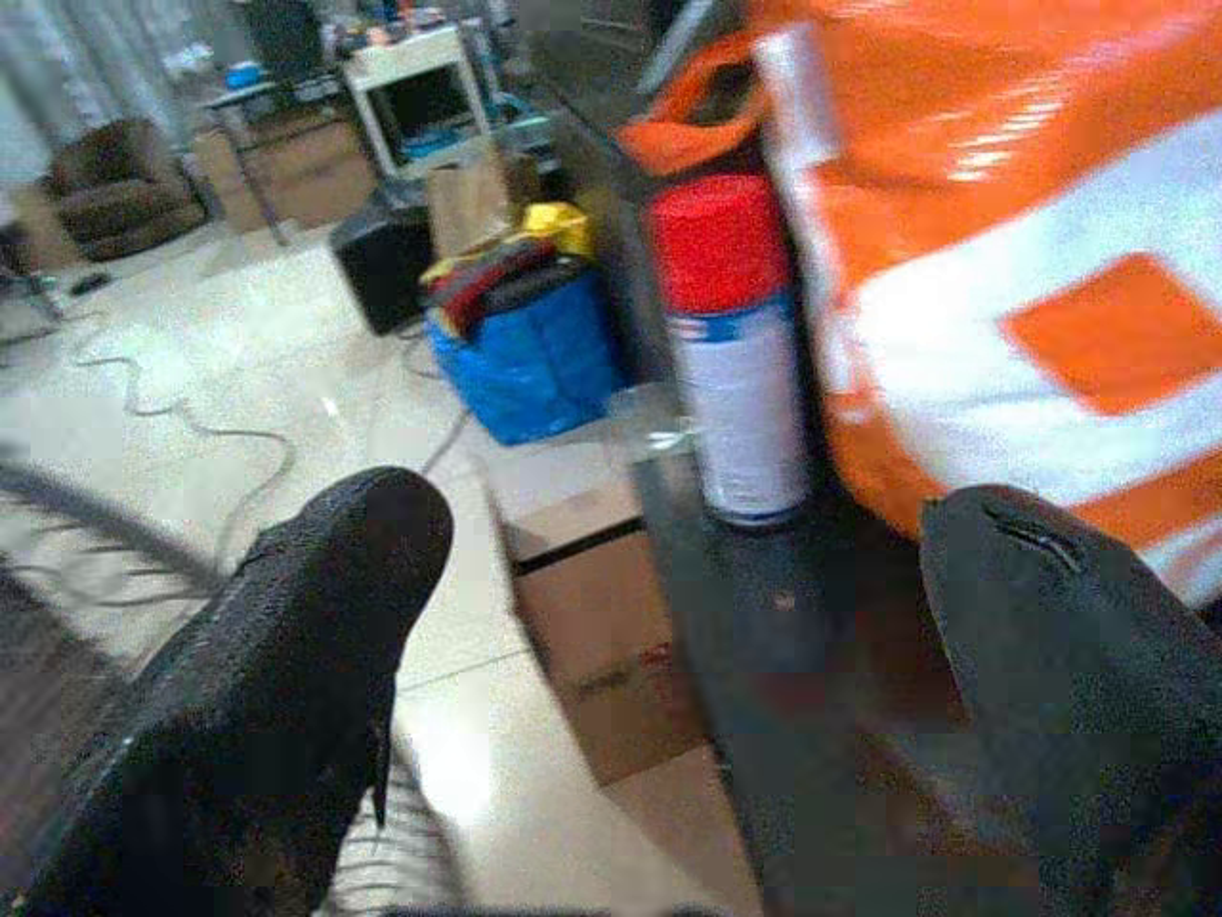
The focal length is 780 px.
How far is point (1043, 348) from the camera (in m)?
0.27
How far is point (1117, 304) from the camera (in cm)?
25.9
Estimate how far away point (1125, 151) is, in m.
0.24
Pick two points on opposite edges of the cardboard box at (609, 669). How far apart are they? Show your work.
Actual size ≈ 35.2 cm
Opposite edges: (561, 504), (640, 771)
Size in pixels = sqrt((640 - 561)^2 + (771 - 504)^2) = 278 px
